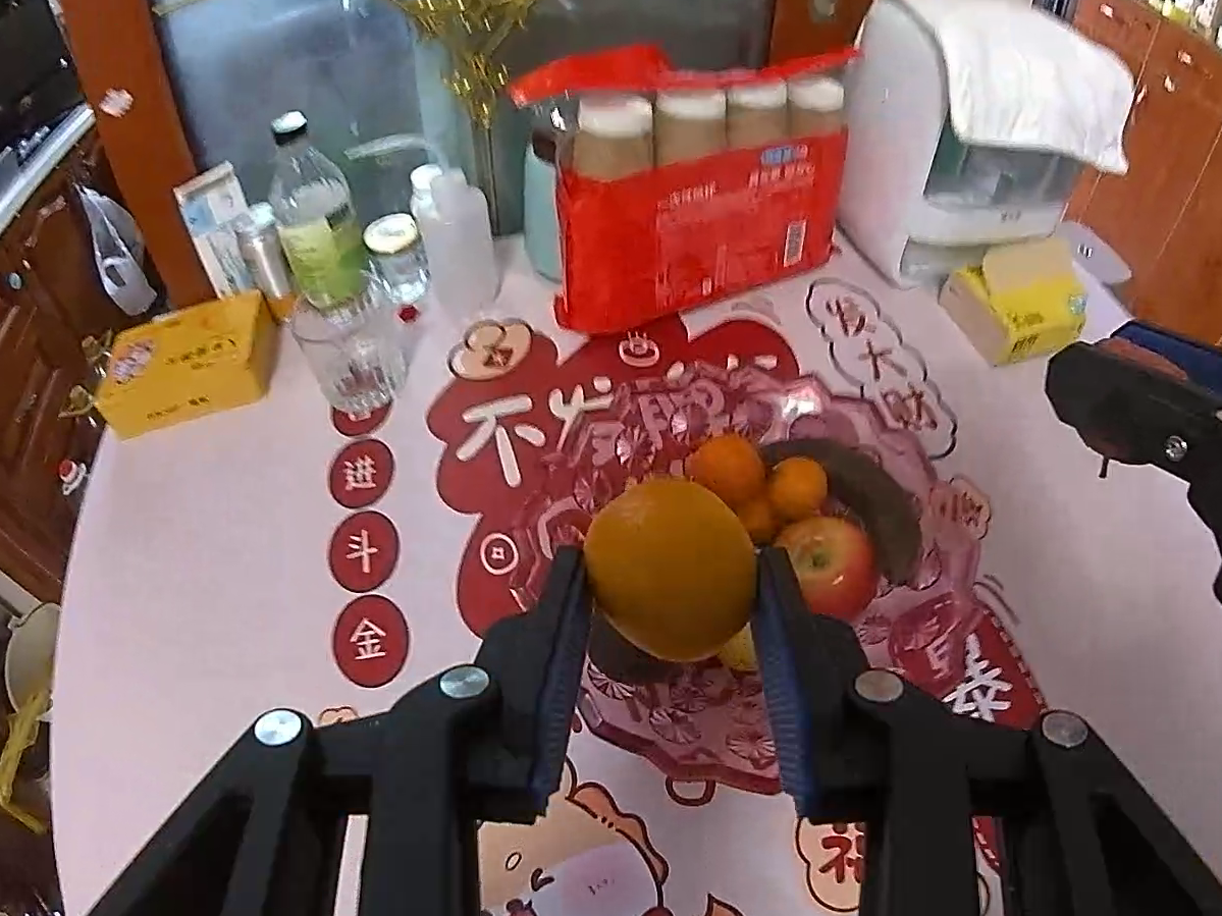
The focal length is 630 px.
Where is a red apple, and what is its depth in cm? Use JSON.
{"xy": [831, 552], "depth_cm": 35.0}
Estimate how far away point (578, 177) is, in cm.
43.2
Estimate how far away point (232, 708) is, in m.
0.31
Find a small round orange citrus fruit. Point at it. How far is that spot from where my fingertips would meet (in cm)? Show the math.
Where the fingertips would meet: pixel (659, 572), depth ≈ 13.1 cm
Small round orange citrus fruit: pixel (667, 552), depth ≈ 10.4 cm
Forward = object depth − fingertip depth = 10.4 − 13.1 = -2.7 cm
Right of the fingertips ≈ 0.1 cm
Down from the fingertips ≈ -1.0 cm
Total distance = √(forward² + right² + down²) = √((-2.7)² + 0.1² + (-1.0)²) = 2.9 cm
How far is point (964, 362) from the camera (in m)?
0.55
